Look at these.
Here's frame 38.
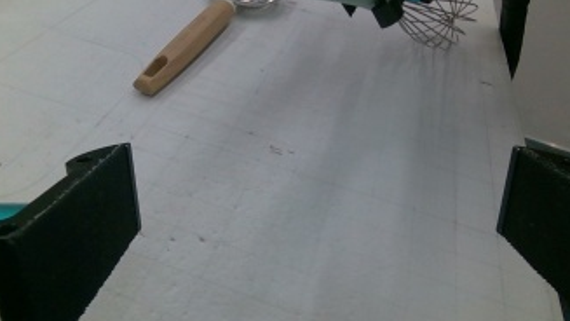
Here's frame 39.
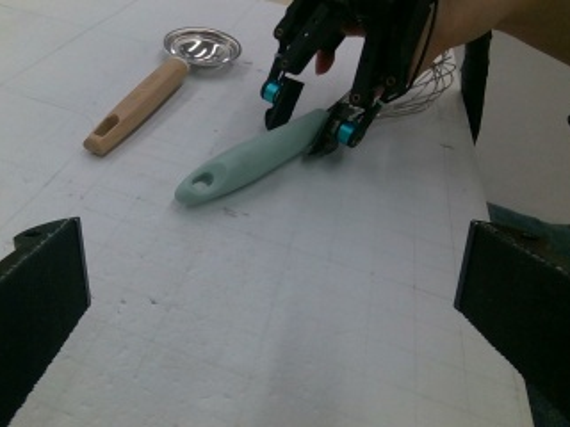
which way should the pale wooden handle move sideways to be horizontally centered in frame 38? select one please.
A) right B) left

A) right

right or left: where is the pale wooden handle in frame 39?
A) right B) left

B) left

